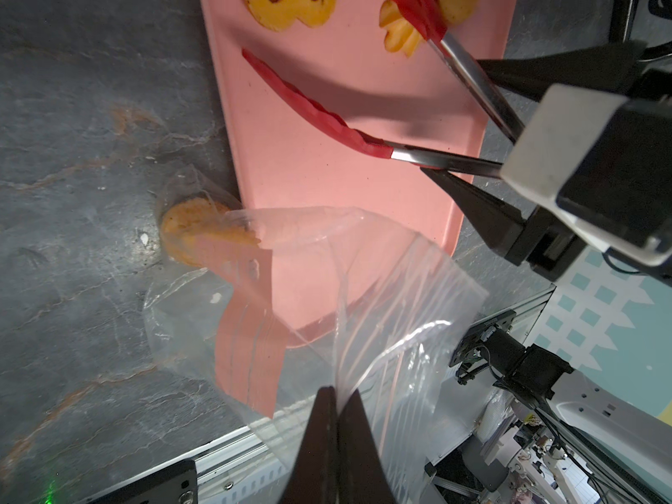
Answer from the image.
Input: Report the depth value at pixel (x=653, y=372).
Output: roughly 59.4 centimetres
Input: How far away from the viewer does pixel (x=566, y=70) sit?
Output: roughly 13.8 centimetres
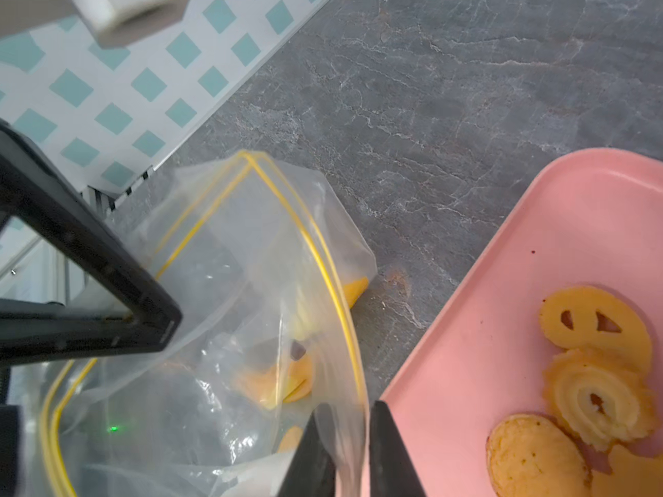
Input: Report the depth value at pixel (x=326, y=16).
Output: roughly 37.6 centimetres
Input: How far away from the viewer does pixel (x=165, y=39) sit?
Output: roughly 41.8 centimetres
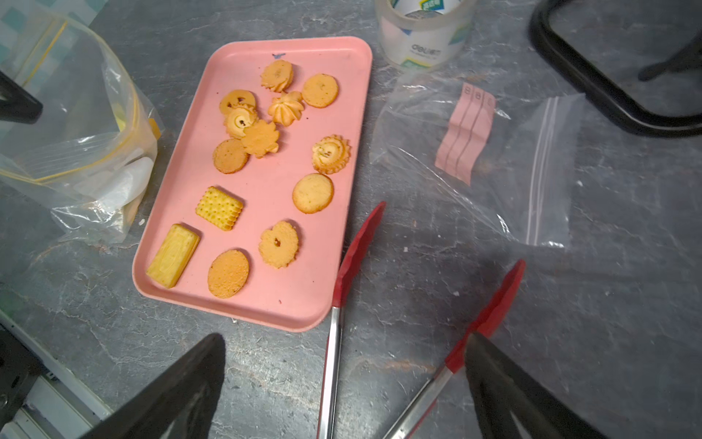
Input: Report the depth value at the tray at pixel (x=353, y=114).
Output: roughly 27.2 centimetres
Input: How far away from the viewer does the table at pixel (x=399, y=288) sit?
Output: roughly 21.6 centimetres
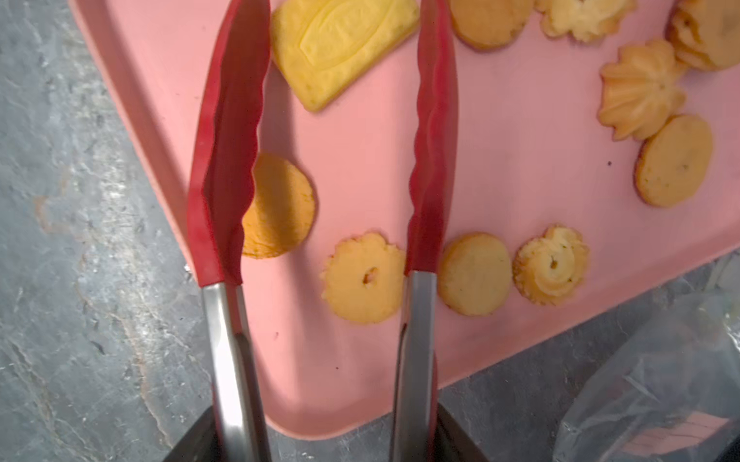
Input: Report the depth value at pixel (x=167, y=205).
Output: roughly 11.3 centimetres
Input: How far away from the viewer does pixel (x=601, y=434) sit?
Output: roughly 18.6 centimetres
